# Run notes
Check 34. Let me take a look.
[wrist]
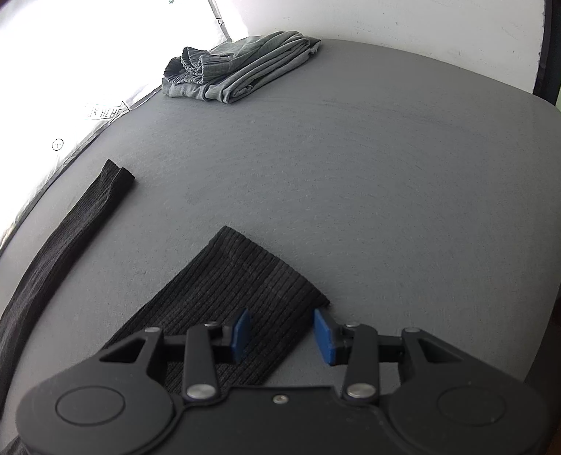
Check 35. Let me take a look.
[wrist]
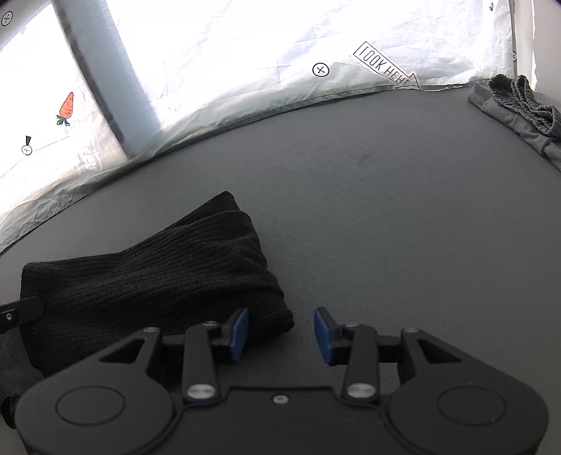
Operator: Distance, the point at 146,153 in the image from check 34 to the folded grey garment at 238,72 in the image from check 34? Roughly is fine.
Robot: 0.18 m
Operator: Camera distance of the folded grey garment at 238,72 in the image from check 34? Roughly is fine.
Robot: 0.37 m
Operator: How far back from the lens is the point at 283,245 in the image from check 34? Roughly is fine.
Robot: 0.20 m
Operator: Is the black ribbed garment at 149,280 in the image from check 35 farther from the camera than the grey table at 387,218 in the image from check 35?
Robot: no
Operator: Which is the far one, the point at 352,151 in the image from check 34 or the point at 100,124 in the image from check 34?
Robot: the point at 100,124 in the image from check 34
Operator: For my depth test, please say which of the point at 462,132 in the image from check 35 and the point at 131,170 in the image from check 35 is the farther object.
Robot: the point at 131,170 in the image from check 35
